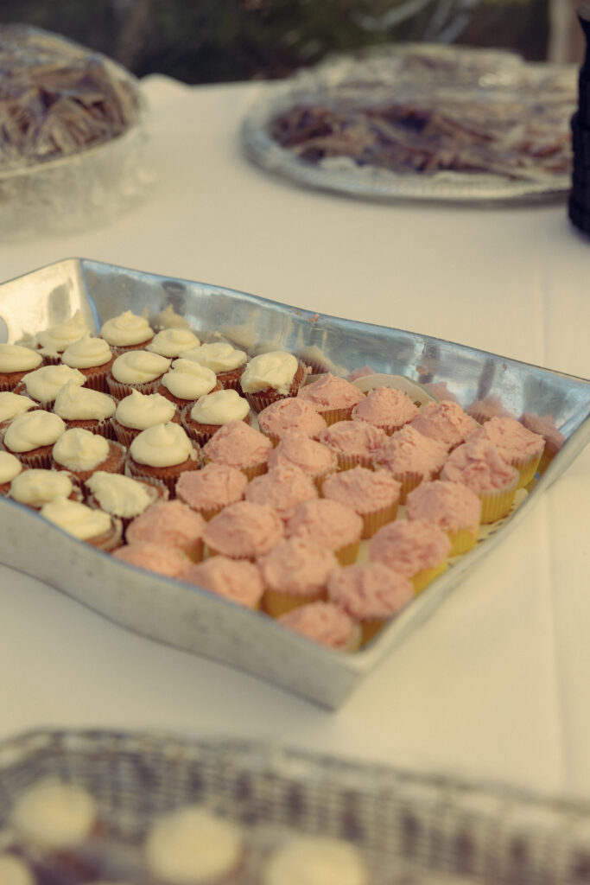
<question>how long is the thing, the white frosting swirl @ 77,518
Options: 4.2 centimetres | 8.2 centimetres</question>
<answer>4.2 centimetres</answer>
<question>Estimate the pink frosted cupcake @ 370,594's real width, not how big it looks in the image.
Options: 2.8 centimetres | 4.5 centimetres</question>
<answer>4.5 centimetres</answer>
